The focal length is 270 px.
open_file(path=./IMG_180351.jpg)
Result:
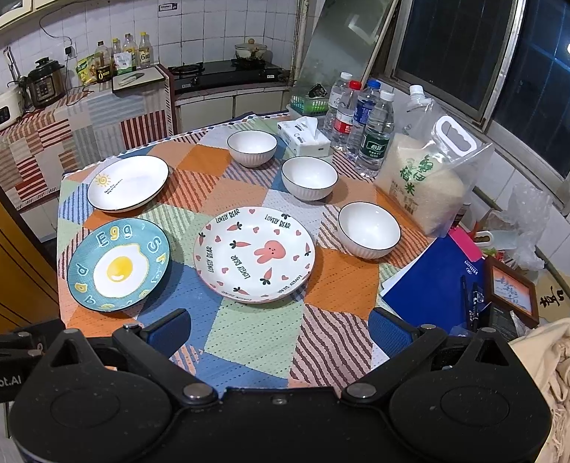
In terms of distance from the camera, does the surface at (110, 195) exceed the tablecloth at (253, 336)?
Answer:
yes
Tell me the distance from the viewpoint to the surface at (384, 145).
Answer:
about 606 millimeters
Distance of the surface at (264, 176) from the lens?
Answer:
about 635 millimeters
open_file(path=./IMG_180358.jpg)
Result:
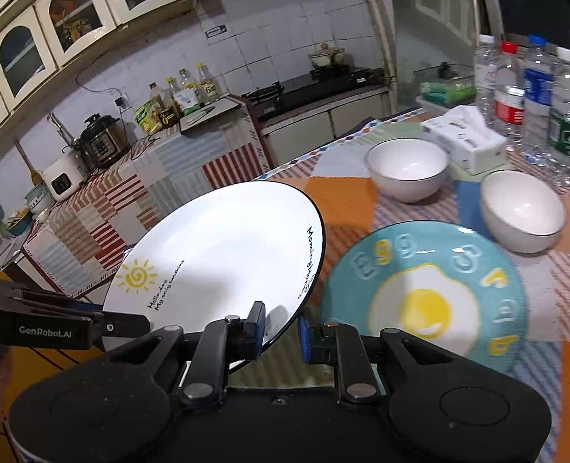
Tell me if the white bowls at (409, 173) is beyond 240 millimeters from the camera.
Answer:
yes
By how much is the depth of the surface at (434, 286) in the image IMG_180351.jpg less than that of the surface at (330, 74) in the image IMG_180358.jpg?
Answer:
841 millimeters
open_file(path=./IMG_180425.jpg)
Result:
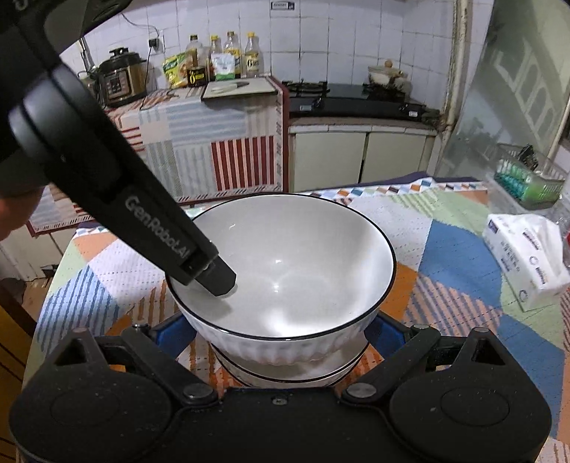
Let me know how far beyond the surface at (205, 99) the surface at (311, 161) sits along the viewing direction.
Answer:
about 302 millimeters
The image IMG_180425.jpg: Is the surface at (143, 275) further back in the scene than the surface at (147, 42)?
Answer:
no
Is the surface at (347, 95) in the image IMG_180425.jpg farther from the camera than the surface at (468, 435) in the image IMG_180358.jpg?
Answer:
yes
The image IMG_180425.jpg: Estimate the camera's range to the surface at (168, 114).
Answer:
about 898 millimeters
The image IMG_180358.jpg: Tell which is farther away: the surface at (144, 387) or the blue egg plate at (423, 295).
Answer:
the blue egg plate at (423, 295)
